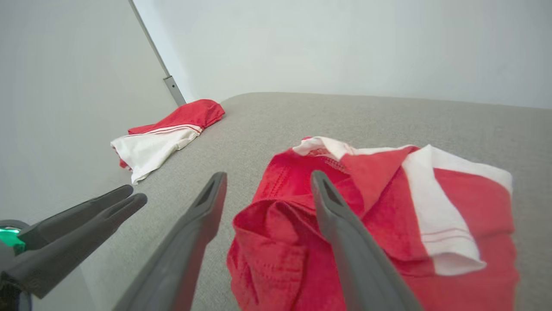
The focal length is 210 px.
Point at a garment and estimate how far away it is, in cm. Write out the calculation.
Location: (144, 147)
Endpoints: (120, 165), (213, 101)
Size in pixels = sqrt((213 - 120)^2 + (165 - 101)^2) = 113 px
Physical size ≈ 21.6 cm
Depth = focal length * physical size / size in pixels = 210 * 21.6 / 113 = 40.1 cm
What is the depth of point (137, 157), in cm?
37.1
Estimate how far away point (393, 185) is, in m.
0.16
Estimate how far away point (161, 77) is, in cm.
96.9
